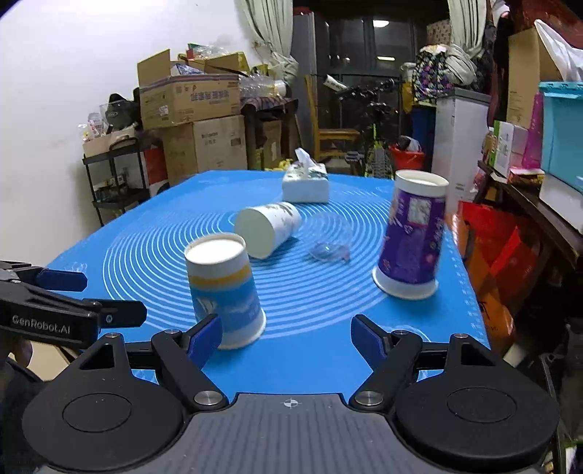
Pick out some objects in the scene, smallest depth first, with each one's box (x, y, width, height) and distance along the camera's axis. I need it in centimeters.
1. blue and white paper cup: [184, 233, 82, 116]; 20.1 cm
2. blue and white paper cup: [372, 170, 77, 130]; 26.1 cm
3. white paper cup: [234, 202, 68, 57]; 33.4 cm
4. clear plastic cup: [301, 212, 51, 50]; 40.4 cm
5. white tissue box: [282, 162, 47, 41]; 50.6 cm
6. red shopping bag: [490, 226, 49, 79]; 62.0 cm
7. red shopping bag: [459, 202, 58, 63]; 84.3 cm
8. cardboard box: [137, 50, 103, 80]; 93.4 cm
9. cardboard box: [83, 126, 52, 32]; 97.8 cm
10. black metal rack: [82, 137, 68, 90]; 104.0 cm
11. cardboard box: [161, 115, 86, 71]; 111.8 cm
12. cardboard box: [187, 50, 63, 24]; 118.1 cm
13. black bicycle: [337, 79, 61, 100]; 145.4 cm
14. cardboard box: [262, 120, 20, 48]; 178.9 cm
15. red bucket: [389, 145, 36, 25]; 189.6 cm
16. wooden chair: [305, 75, 55, 87]; 205.5 cm

